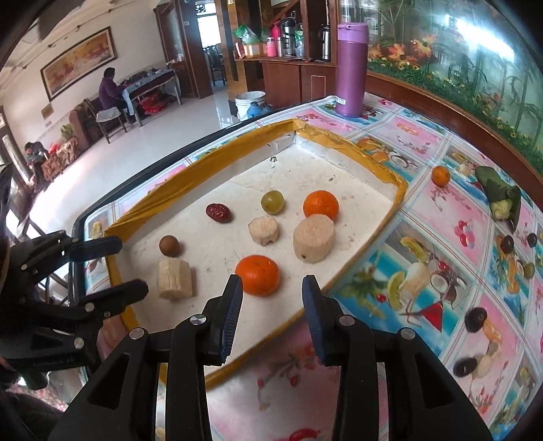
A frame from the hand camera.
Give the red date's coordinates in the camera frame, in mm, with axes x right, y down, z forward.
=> -55, -15, 213
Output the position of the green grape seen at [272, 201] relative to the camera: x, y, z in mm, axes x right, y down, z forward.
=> 2, -26, 211
